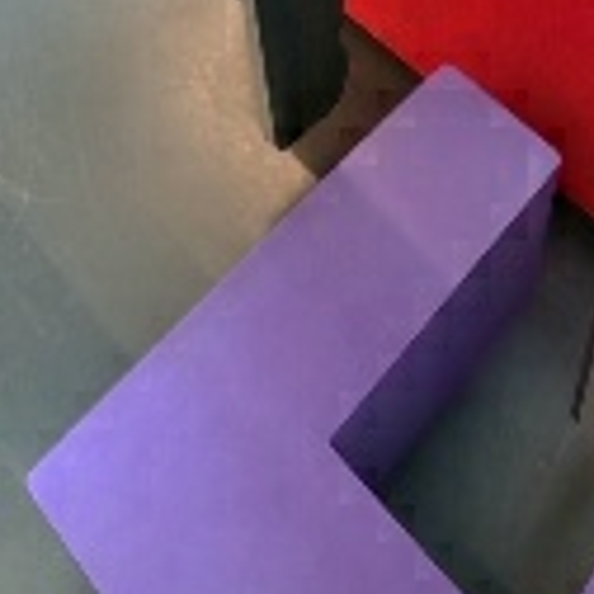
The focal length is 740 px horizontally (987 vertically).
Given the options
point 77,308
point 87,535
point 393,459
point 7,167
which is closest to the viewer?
point 87,535

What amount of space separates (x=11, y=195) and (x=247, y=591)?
4.37 inches

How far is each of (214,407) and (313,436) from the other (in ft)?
0.053

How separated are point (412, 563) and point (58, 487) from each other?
0.174ft

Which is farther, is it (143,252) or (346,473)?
(143,252)

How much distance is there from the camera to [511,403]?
0.148 m

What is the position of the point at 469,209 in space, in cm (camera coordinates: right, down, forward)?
(3.2, -1.2, 13.3)

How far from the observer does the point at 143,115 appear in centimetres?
19.4

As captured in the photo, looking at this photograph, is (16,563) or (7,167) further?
(7,167)

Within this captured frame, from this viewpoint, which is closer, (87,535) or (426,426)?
(87,535)

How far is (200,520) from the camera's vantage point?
0.357 ft

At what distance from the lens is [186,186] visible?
182 millimetres

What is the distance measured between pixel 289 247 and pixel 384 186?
20 mm

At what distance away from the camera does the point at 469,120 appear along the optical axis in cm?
14.4

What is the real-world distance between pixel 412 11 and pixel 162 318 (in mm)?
82

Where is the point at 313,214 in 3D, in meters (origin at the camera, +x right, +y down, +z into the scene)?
(0.003, -0.011, 0.135)

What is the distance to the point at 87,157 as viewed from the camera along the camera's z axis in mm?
188

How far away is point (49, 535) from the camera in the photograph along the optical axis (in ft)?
0.468

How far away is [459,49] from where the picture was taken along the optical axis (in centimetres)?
17.5

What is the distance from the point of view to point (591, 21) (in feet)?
0.469

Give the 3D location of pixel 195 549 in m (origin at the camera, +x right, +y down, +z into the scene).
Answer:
(-0.014, 0.027, 0.107)

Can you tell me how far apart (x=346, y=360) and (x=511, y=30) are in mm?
76

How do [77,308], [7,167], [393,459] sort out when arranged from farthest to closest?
[7,167]
[77,308]
[393,459]
